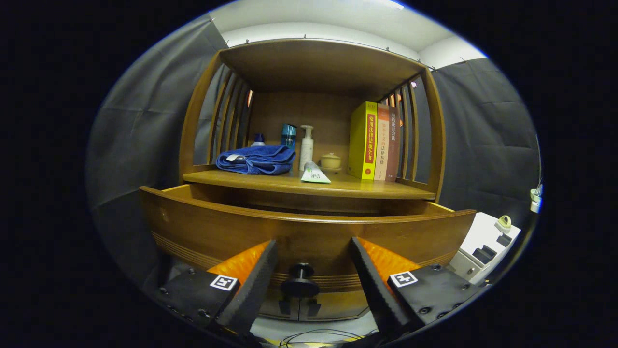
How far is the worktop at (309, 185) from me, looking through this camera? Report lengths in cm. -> Estimated at 26.5 centimetres.
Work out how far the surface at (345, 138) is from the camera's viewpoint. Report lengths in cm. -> The depth is 58.5 centimetres.
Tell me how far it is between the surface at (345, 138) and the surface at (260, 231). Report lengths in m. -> Close to 0.532 metres.
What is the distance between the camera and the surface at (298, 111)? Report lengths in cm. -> 56.5 centimetres from the camera.
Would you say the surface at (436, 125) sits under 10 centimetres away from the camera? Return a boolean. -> False
